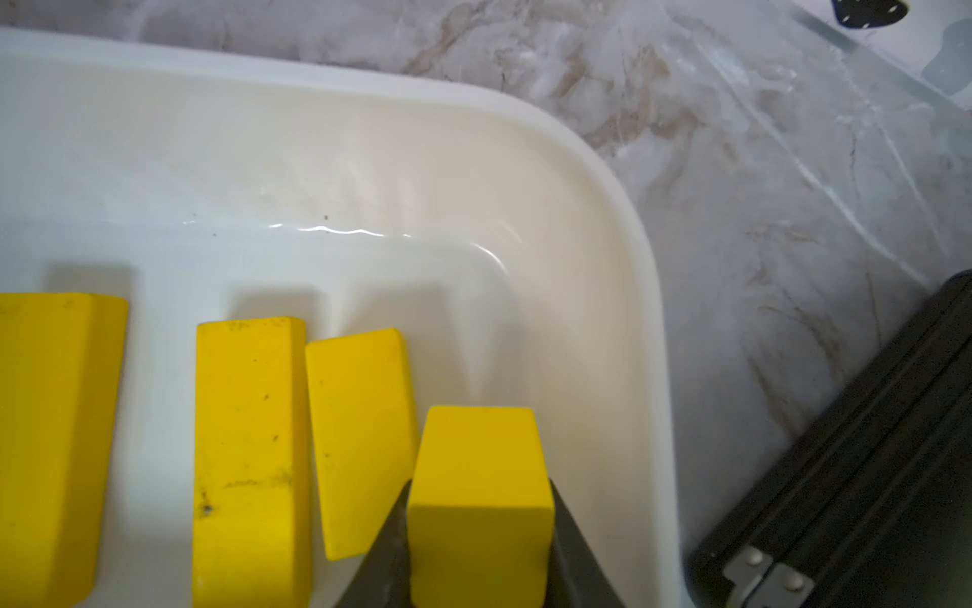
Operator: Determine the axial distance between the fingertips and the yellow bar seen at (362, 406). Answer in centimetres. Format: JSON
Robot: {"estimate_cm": 1.4}
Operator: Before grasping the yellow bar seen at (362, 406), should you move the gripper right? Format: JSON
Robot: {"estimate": false}
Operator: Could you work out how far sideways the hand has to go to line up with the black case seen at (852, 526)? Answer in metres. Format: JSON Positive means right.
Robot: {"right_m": 0.118}
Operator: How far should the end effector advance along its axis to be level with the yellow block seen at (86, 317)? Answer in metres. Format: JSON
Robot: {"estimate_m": 0.027}
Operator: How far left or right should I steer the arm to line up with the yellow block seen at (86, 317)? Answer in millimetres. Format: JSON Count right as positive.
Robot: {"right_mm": -120}
